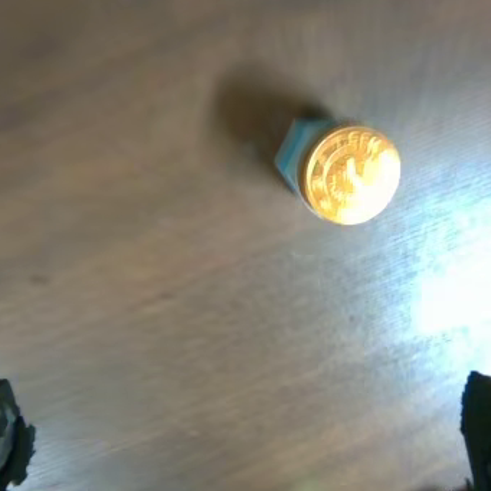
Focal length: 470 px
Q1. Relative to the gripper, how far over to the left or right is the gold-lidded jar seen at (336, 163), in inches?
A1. Approximately 1.7in right.

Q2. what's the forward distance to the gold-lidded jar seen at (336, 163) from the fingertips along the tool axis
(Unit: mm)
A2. About 104mm, forward only.

